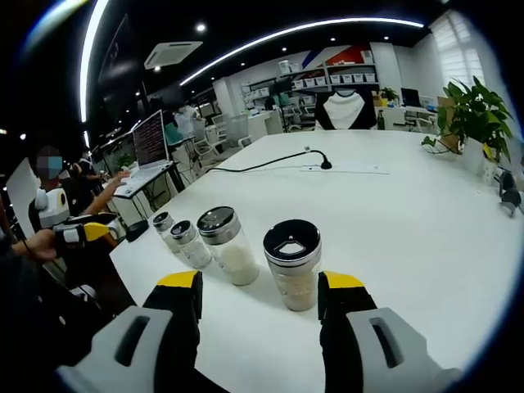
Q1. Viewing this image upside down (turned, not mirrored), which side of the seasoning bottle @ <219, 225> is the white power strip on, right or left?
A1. left

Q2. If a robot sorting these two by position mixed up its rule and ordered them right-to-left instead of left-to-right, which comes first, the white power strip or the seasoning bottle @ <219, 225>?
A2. the white power strip

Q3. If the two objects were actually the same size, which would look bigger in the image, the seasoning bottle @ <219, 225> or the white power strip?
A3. the seasoning bottle

